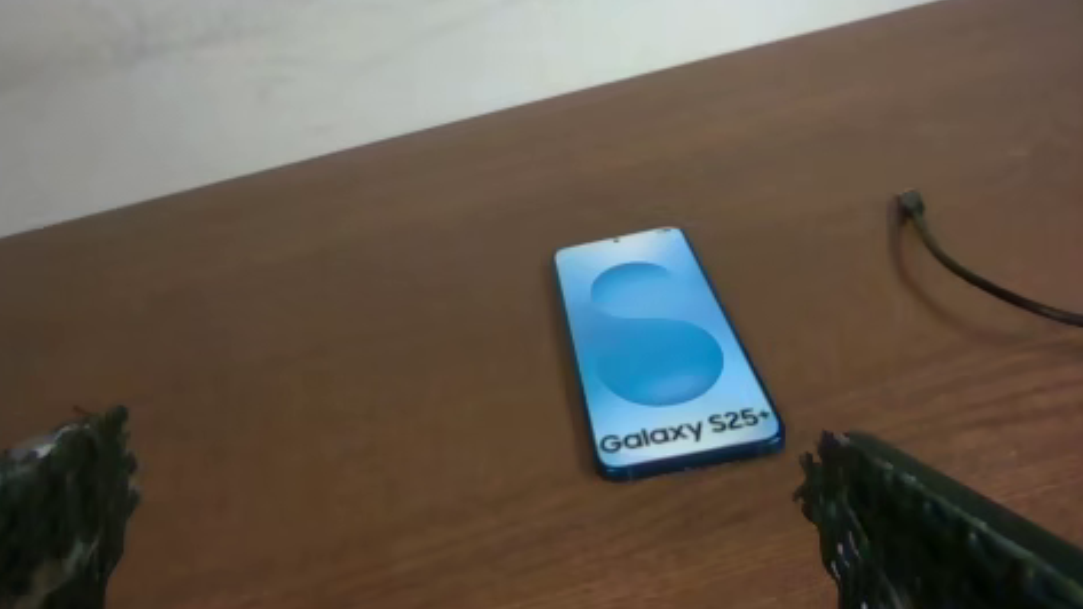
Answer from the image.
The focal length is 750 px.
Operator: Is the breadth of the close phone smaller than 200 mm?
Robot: yes
